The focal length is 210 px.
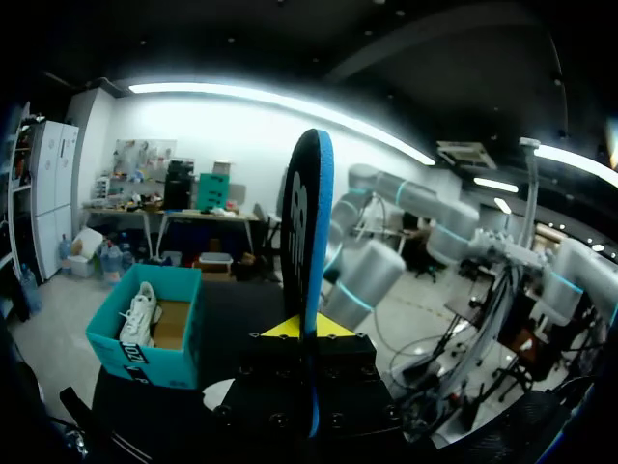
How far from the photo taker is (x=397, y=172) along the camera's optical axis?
12.925ft

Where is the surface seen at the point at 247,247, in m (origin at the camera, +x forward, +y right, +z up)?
(2.787, -0.878, -0.152)

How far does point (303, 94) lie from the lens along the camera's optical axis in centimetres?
250.0

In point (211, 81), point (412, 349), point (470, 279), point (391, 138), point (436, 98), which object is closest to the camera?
point (412, 349)

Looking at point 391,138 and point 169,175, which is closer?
point 169,175

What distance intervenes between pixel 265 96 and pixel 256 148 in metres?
0.828

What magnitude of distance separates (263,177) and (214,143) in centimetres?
93.5

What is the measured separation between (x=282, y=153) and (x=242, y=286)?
102.29 inches

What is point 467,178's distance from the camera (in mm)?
4063

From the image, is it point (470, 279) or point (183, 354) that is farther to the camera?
point (470, 279)

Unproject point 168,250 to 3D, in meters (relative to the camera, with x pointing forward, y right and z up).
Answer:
(2.298, -1.928, -0.187)

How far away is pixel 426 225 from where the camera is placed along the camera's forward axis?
4.000 meters

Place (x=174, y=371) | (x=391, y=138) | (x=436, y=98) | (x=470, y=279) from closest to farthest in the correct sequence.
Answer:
1. (x=174, y=371)
2. (x=436, y=98)
3. (x=391, y=138)
4. (x=470, y=279)

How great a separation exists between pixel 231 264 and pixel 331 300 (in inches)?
91.95

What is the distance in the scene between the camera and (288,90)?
7.896ft

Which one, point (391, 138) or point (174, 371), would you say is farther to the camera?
point (391, 138)

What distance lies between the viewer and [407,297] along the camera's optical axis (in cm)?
275.7

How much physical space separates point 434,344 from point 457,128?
12.261 feet

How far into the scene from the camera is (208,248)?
8.282 feet

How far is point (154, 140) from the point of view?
2.138 metres

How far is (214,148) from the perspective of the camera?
2.579 metres

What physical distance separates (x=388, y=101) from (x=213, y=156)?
10.307 ft

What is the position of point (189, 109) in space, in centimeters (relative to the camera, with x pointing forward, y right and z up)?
(224.3, -181.7, 192.5)
